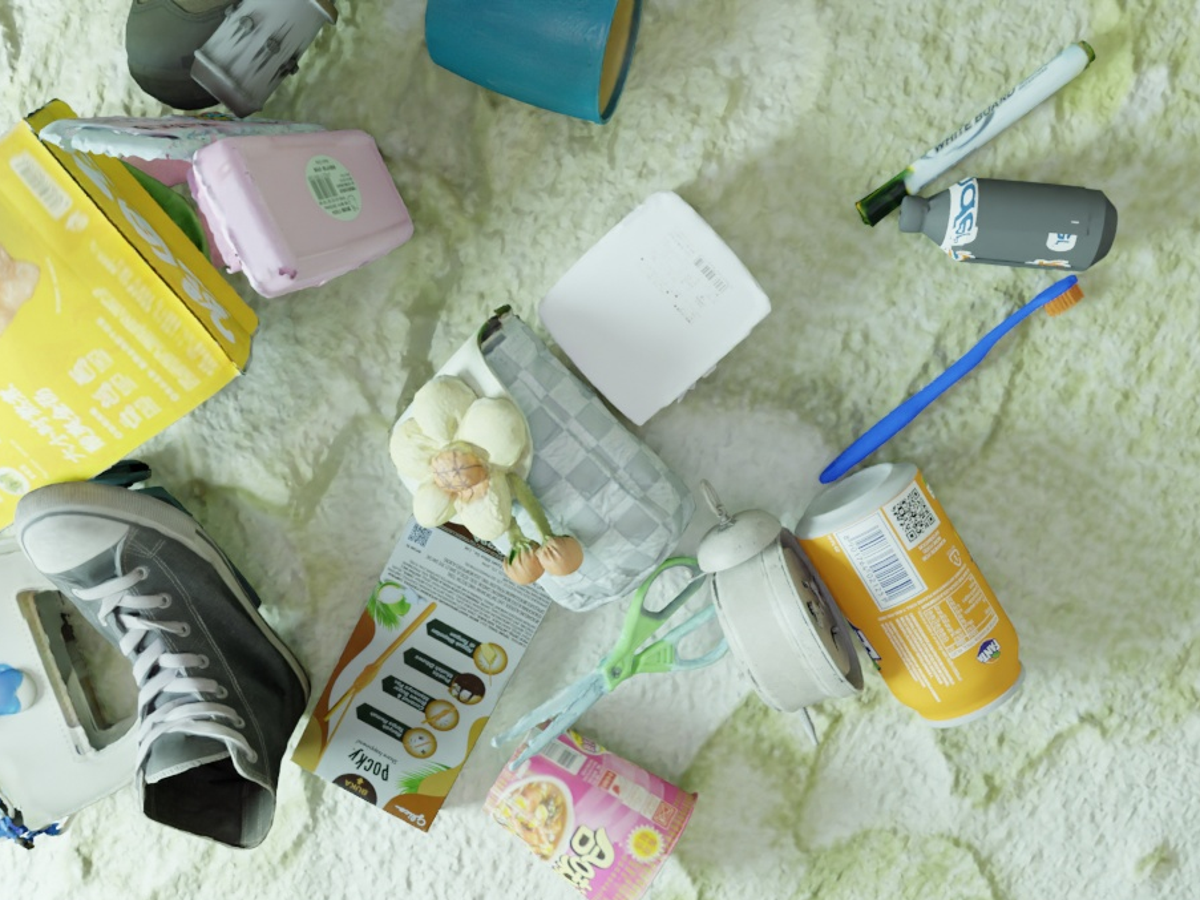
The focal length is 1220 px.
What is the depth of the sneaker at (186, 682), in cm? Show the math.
Edge pixels: (89, 480), (260, 844)
Real size across the view ≈ 23.2 cm
Size in pixels = √((260 - 89)² + (844 - 480)²) = 402 px
Depth = focal length × real size / size in pixels = 1220 × 23.2 / 402 = 70.4 cm
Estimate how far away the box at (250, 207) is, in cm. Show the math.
Edge pixels: (45, 141), (382, 155)
Real size across the view ≈ 17.7 cm
Size in pixels = √((382 - 45)² + (155 - 141)²) = 337 px
Depth = focal length × real size / size in pixels = 1220 × 17.7 / 337 = 64.1 cm
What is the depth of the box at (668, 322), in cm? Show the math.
Edge pixels: (579, 371), (722, 239)
Real size across the view ≈ 11.4 cm
Size in pixels = √((722 - 579)² + (371 - 239)²) = 195 px
Depth = focal length × real size / size in pixels = 1220 × 11.4 / 195 = 71.3 cm
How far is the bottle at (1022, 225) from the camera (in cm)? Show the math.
Edge pixels: (899, 214), (1116, 232)
Real size across the view ≈ 12.0 cm
Size in pixels = √((1116 - 899)² + (232 - 214)²) = 218 px
Depth = focal length × real size / size in pixels = 1220 × 12.0 / 218 = 67.2 cm
